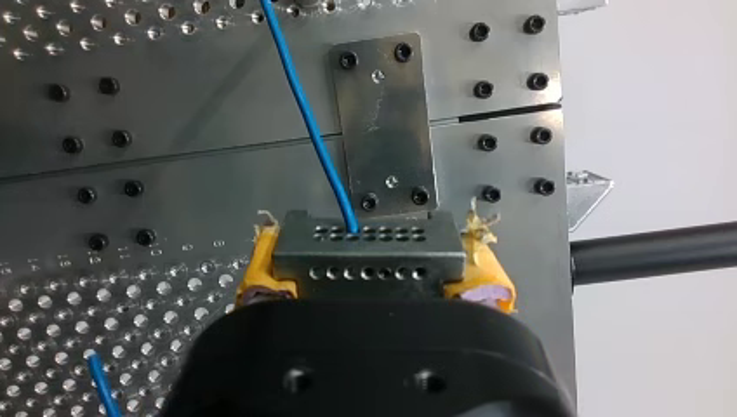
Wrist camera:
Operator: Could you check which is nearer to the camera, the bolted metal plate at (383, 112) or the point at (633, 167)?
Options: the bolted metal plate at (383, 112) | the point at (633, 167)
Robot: the bolted metal plate at (383, 112)
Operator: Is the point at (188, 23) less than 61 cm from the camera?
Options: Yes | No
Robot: Yes
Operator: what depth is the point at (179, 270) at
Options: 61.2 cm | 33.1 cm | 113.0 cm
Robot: 33.1 cm
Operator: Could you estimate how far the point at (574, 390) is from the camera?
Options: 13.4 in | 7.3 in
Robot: 13.4 in
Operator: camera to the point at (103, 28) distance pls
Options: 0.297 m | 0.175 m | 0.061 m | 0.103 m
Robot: 0.297 m
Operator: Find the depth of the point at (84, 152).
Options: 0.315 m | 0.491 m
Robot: 0.315 m
